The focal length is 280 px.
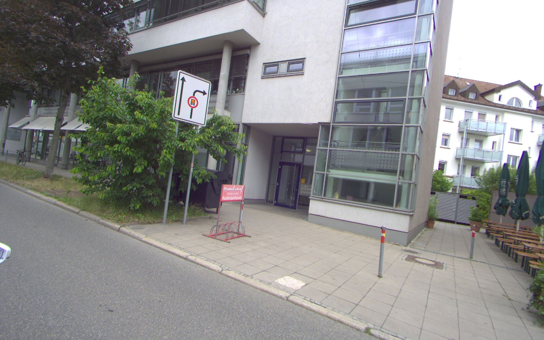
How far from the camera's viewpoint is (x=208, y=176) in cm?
835

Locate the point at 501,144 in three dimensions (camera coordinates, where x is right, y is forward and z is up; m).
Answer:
(27.27, 33.42, 3.82)

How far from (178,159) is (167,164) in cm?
137

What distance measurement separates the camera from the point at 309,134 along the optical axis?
13095mm

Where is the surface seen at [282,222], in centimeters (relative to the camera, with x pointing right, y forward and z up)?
(33, 984, -151)

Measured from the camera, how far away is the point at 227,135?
8106 millimetres

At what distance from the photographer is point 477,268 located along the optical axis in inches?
276

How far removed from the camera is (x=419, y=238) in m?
10.6

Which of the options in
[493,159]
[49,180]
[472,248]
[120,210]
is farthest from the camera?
[493,159]

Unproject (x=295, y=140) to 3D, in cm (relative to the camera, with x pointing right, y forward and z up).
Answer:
(120, 1474, 188)

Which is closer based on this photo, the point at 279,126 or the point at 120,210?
the point at 120,210

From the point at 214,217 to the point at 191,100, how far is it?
11.6ft

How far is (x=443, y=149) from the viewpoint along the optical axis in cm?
3318

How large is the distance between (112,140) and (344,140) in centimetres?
859

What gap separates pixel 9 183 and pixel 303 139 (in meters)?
11.8

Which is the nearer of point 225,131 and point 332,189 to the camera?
point 225,131

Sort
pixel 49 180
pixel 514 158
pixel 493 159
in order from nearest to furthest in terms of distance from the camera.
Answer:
1. pixel 49 180
2. pixel 493 159
3. pixel 514 158

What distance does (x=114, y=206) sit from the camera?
304 inches

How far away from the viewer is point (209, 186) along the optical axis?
901cm

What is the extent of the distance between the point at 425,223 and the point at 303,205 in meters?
6.89

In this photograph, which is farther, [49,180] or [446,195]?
[446,195]

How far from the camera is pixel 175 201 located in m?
9.38

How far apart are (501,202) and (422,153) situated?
8.30m
